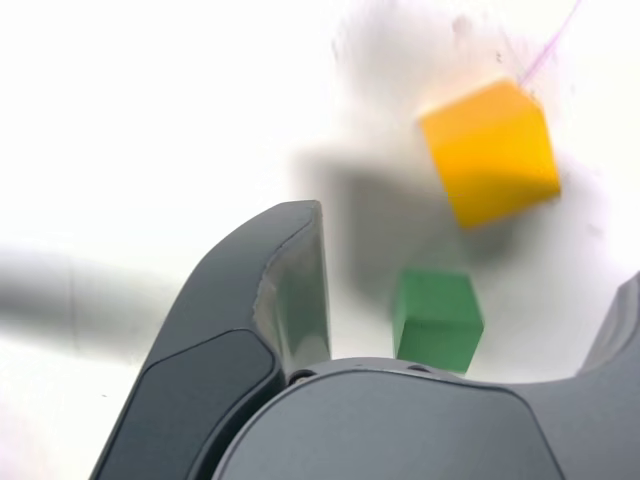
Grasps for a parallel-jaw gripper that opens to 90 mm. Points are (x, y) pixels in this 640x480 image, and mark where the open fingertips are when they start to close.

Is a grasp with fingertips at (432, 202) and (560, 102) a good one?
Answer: Yes

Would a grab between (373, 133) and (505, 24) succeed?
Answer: No

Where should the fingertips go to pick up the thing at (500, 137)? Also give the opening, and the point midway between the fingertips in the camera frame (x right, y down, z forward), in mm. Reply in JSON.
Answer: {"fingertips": [[411, 171], [557, 115]], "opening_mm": 63, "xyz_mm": [72, -42, 170]}

